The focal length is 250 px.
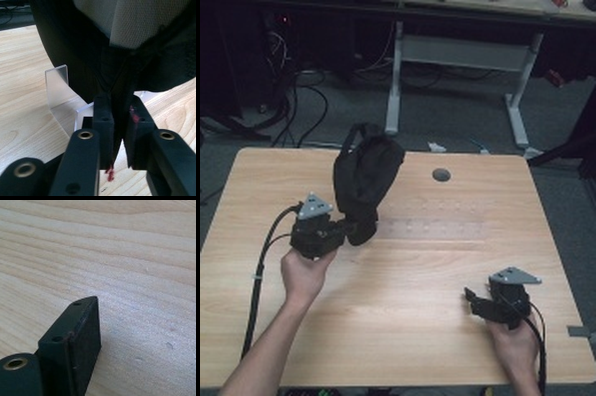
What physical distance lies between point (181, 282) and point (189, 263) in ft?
0.040

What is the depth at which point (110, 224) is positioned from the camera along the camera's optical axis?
143 millimetres

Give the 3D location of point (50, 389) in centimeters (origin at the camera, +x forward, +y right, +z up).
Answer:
(6.9, -1.2, -2.5)

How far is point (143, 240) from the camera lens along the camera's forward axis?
133 millimetres

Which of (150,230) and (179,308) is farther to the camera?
(150,230)

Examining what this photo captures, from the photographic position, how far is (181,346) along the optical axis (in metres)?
0.099

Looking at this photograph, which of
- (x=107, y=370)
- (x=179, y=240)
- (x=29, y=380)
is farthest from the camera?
(x=179, y=240)

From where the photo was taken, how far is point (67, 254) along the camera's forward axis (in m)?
0.136

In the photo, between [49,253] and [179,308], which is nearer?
[179,308]

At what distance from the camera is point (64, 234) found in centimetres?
14.4

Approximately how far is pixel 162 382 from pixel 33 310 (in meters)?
0.066

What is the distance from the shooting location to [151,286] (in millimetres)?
117

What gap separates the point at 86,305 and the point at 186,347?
46 millimetres

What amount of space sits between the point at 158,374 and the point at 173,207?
99 millimetres

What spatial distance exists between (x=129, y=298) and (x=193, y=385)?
0.156 feet

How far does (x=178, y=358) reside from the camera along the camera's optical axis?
0.318ft

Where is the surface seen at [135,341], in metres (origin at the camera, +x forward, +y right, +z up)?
(0.104, 0.016, -0.019)

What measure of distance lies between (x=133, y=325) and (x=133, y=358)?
0.015m

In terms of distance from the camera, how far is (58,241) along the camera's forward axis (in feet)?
0.465

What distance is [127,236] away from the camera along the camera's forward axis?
136 mm

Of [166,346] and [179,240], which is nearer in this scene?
[166,346]

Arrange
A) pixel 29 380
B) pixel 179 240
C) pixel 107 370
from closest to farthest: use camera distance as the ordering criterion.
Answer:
pixel 29 380
pixel 107 370
pixel 179 240

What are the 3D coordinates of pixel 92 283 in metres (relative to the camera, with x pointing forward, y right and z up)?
(0.124, -0.002, 0.007)
